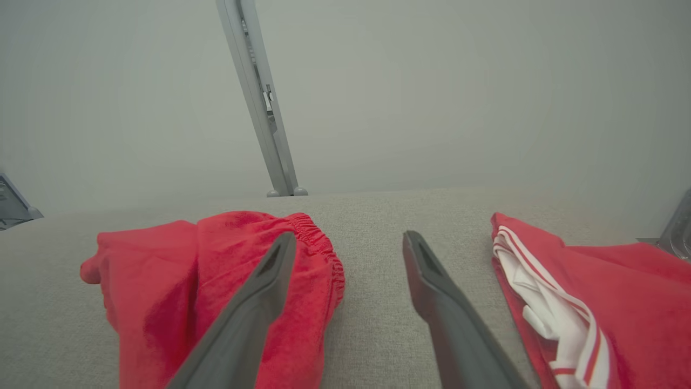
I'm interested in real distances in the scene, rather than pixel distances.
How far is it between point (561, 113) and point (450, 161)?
0.23 meters

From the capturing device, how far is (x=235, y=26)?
1.738 ft

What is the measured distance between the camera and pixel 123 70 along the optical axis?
59.1cm

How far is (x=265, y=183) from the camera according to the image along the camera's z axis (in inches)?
28.63

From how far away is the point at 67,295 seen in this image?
0.888ft

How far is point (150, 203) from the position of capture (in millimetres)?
792

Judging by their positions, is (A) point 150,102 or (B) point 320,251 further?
(A) point 150,102

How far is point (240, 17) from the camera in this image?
0.53 meters

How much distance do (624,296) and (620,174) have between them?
604mm

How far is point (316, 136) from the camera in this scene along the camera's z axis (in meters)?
0.65

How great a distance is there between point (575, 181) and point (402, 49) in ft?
1.65

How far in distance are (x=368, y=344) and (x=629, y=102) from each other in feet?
2.27

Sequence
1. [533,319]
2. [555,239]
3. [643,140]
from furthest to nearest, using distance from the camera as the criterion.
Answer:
[643,140], [555,239], [533,319]

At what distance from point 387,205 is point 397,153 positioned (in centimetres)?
30.5

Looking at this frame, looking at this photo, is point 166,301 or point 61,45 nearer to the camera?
point 166,301

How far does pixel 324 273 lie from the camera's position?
0.17 m

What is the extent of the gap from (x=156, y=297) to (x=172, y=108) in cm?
65.3

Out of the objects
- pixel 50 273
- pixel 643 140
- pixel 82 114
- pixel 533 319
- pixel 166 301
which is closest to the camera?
pixel 166 301

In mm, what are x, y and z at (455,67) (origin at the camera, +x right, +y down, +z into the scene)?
(221, -251, 526)

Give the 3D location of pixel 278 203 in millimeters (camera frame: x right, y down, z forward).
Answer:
(-98, 15, 396)

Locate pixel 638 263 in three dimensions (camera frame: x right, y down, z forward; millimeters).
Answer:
(255, 60, 219)

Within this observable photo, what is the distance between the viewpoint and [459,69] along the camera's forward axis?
52.8 centimetres

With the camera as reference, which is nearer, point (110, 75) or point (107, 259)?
point (107, 259)
